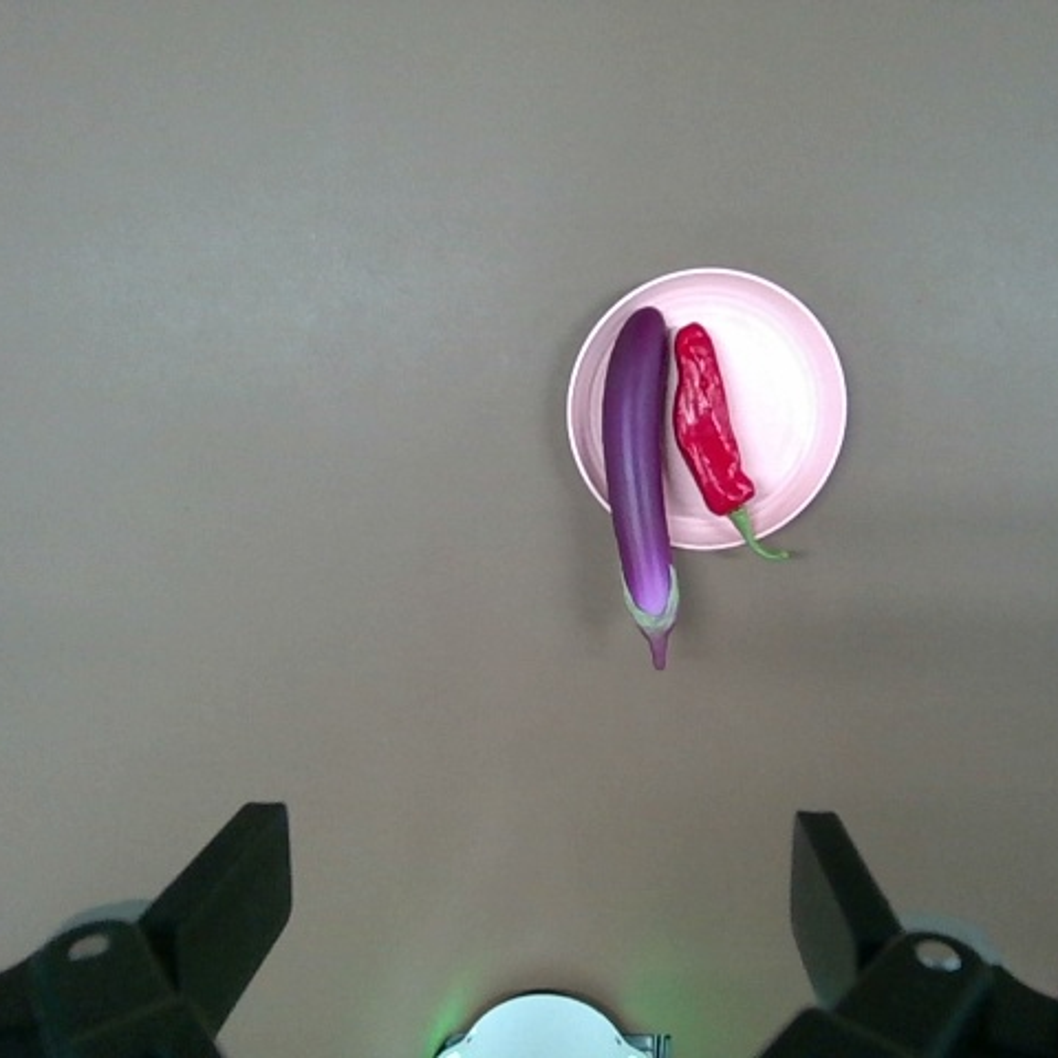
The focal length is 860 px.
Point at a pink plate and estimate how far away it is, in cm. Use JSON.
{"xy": [781, 369], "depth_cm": 62.3}
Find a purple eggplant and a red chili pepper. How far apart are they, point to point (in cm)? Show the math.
Purple eggplant: pixel (635, 386), depth ≈ 57.3 cm
Red chili pepper: pixel (704, 430), depth ≈ 59.0 cm
Difference across the image ≈ 5.5 cm
Depth difference = 59.0 - 57.3 = 1.7 cm
Straight-line distance = sqrt(difference across the image^2 + depth difference^2) = sqrt(5.5^2 + 1.7^2) = 5.8 cm
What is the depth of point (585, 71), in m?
0.592
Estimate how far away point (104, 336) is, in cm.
62.4
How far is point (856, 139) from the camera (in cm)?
60.0
